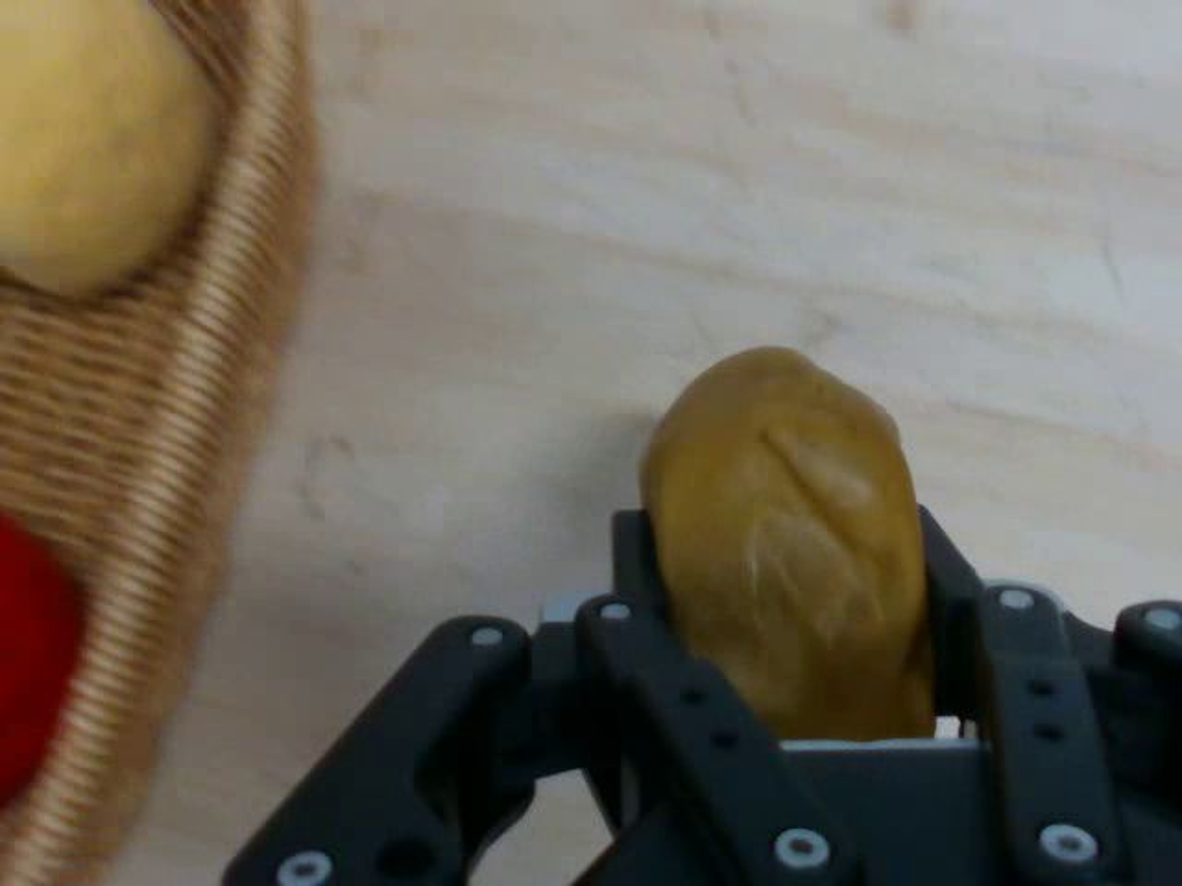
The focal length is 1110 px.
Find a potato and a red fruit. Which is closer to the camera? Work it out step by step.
Potato: pixel (793, 538), depth: about 16.2 cm
Red fruit: pixel (28, 645), depth: about 24.3 cm
Depths: 16.2 < 24.3
Answer: potato
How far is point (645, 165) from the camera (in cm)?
28.9
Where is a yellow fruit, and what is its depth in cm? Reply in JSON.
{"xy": [84, 139], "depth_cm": 23.8}
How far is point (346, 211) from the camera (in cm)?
29.5
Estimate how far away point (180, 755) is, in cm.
25.7
